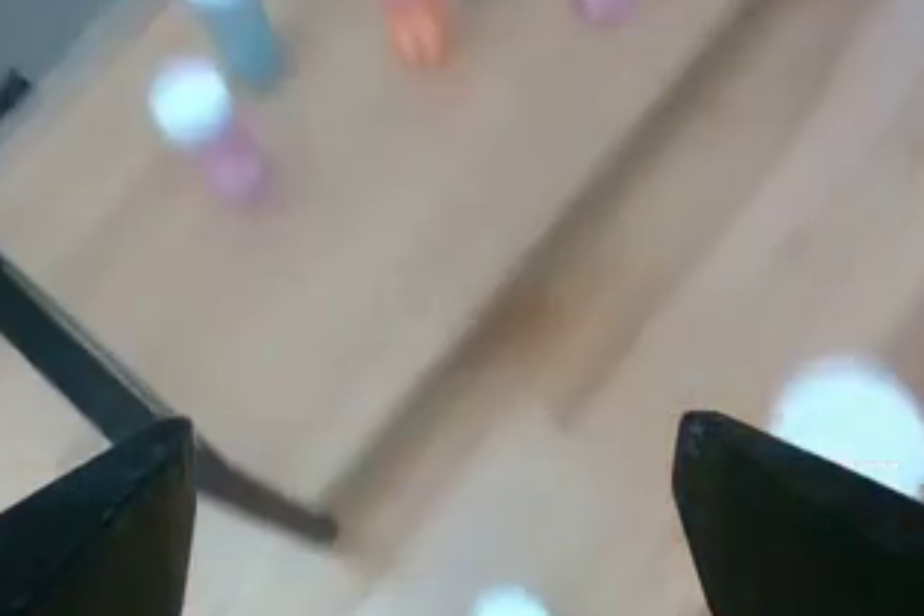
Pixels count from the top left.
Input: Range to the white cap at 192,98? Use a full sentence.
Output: Looking through the camera, the white cap at 192,98 is about 31.5 cm away.
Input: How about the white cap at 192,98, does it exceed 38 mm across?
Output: no
